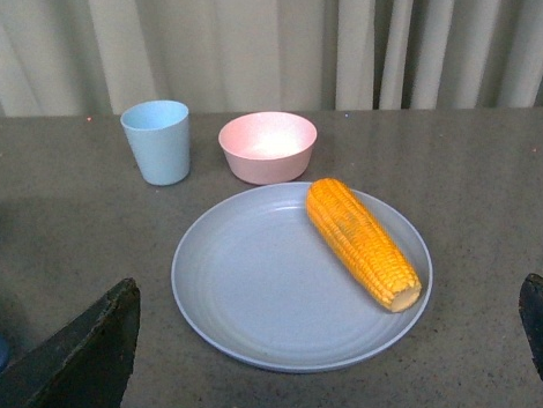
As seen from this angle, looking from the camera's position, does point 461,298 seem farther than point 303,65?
No

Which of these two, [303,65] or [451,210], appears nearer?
[451,210]

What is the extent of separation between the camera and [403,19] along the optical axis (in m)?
0.62

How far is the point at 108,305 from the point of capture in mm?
88

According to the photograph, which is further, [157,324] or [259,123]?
[259,123]

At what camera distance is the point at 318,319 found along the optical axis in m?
0.38

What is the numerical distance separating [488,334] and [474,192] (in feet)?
0.69

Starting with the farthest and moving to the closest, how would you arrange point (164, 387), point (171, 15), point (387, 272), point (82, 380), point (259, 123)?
point (171, 15) > point (259, 123) > point (387, 272) > point (164, 387) > point (82, 380)

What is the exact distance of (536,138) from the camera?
630 mm

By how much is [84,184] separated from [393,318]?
1.320ft

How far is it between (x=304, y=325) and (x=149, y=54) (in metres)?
0.47

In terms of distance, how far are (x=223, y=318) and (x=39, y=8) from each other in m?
0.53

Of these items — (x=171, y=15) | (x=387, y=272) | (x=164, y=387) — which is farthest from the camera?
(x=171, y=15)

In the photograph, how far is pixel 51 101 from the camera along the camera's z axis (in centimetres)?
73.1

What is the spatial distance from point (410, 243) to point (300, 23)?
37.9 cm

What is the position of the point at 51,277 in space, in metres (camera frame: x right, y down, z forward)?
(-0.206, 0.069, 0.441)

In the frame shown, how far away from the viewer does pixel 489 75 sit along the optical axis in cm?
70.5

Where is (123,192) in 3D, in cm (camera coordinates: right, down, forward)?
(-17.6, -1.4, 55.3)

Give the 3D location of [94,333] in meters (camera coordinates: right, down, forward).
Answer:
(-0.031, 0.022, 0.081)

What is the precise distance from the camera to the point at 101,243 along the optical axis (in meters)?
0.48

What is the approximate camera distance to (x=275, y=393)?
1.096ft

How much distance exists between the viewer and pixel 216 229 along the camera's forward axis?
0.46 metres

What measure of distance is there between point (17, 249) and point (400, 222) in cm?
38.5
